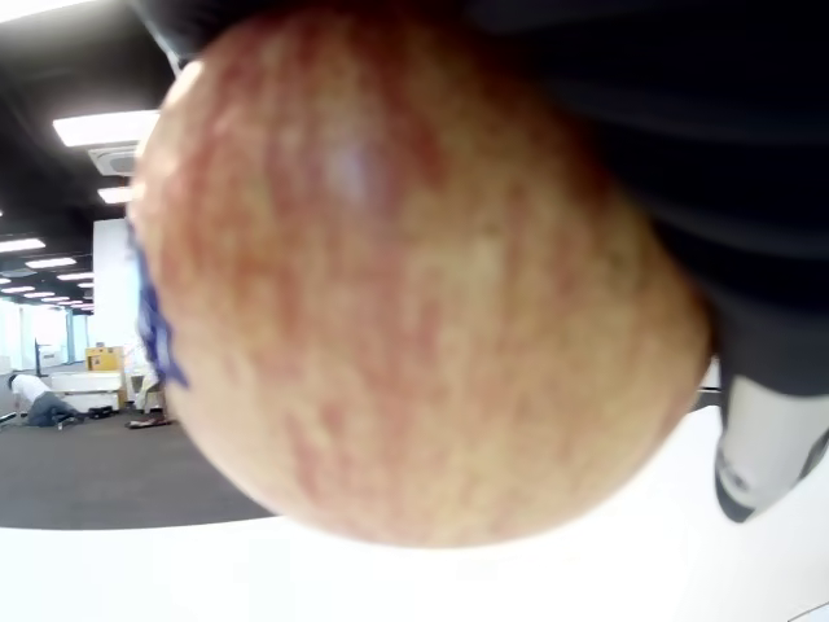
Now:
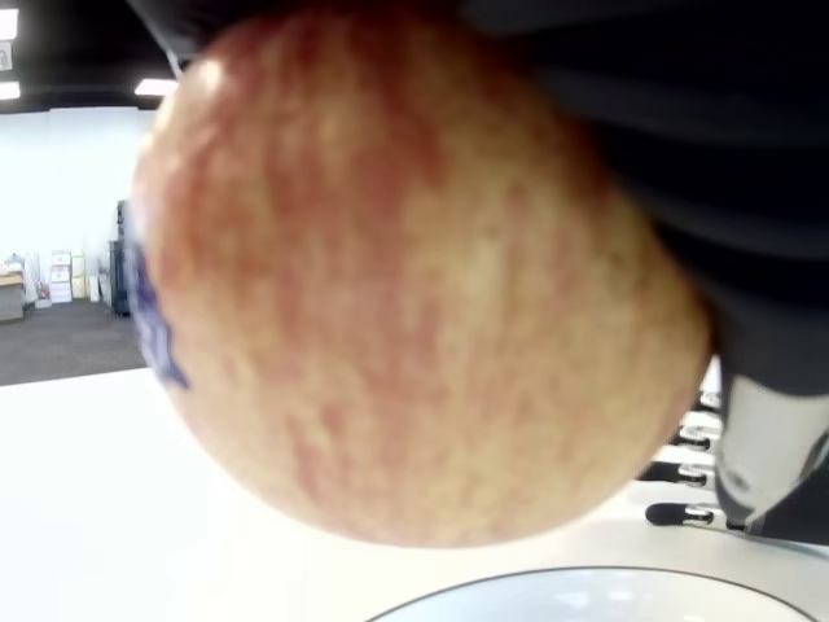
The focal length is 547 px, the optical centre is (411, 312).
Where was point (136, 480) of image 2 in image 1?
[478, 591]
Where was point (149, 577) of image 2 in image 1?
out of view
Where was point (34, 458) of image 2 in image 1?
[359, 580]
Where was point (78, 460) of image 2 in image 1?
[408, 579]
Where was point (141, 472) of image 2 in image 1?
[478, 584]
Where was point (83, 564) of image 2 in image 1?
out of view
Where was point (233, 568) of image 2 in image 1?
out of view
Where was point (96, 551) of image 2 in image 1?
out of view
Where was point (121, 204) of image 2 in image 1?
hidden
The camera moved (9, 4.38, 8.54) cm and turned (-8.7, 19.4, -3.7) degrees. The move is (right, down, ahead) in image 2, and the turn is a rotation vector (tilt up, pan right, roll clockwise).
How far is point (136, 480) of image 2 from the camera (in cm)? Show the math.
Match in image 1: (478, 591)
Lens distortion: too large to triangulate
Depth ≈ 30.9 cm
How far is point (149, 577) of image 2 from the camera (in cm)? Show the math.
Match in image 1: out of view, so can't triangulate
Depth ≈ 21.0 cm
